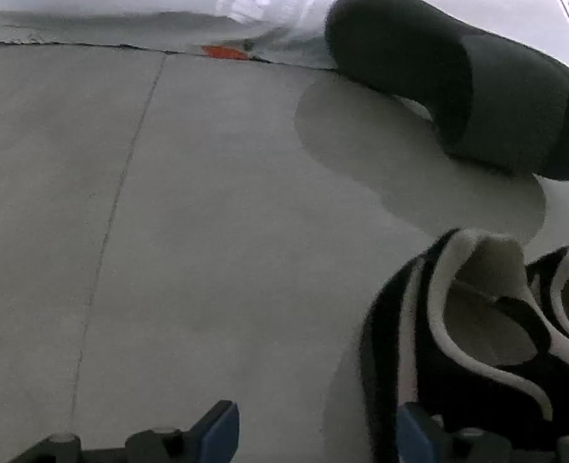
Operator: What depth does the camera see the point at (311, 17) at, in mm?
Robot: About 403 millimetres from the camera.
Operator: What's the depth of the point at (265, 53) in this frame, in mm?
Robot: It's about 417 millimetres away.
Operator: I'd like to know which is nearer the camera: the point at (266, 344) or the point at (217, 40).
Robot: The point at (266, 344) is closest.
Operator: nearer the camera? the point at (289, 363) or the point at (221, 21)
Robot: The point at (289, 363) is the nearer one.
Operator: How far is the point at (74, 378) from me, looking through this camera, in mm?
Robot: Depth: 191 millimetres.
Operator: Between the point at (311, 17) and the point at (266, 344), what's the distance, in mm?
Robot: Around 311 millimetres.
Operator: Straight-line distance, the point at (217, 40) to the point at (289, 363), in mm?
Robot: About 310 millimetres, straight-line.
